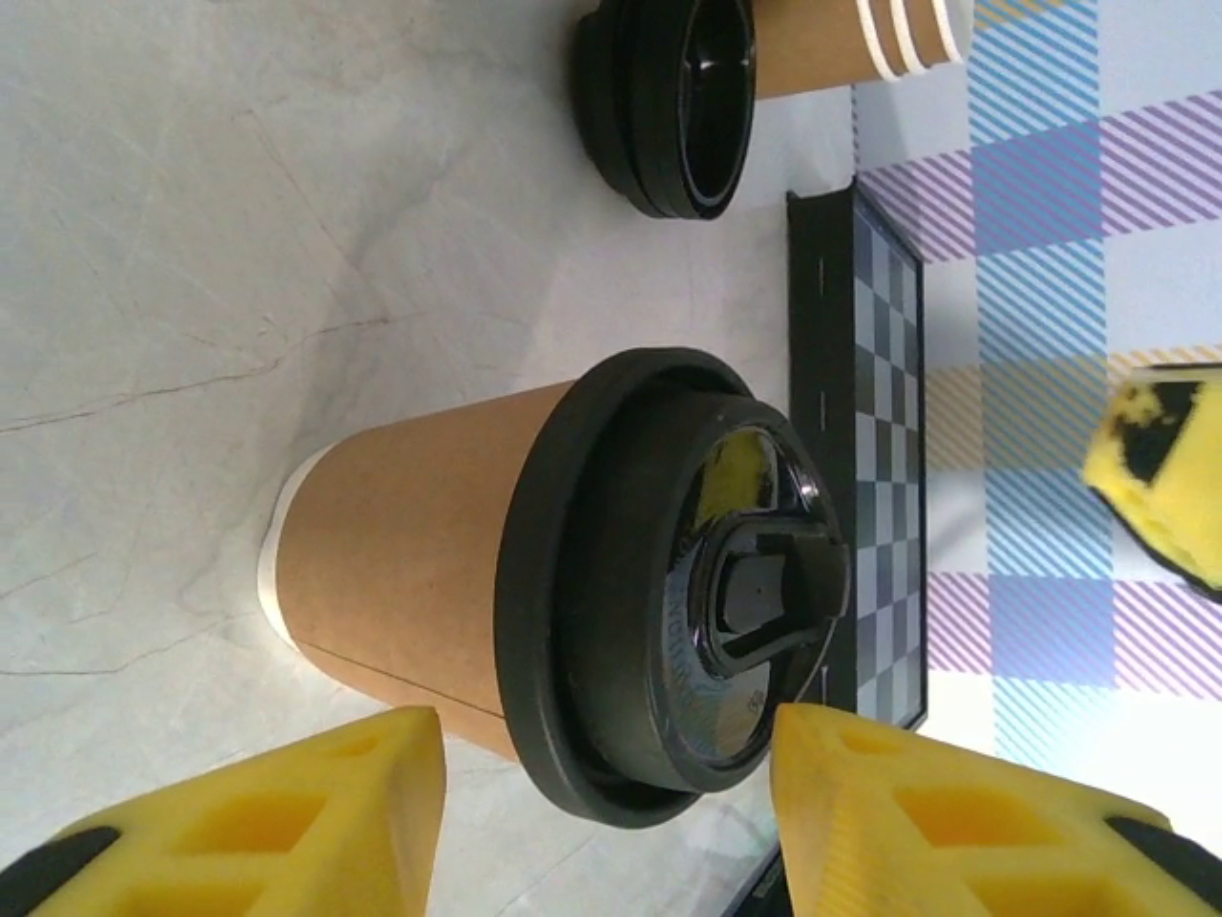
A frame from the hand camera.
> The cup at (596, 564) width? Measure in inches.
3.1
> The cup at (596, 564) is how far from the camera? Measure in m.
0.112
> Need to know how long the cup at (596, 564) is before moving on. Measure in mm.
110
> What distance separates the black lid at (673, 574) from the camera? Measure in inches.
4.6
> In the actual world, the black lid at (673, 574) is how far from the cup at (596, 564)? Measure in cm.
1.3
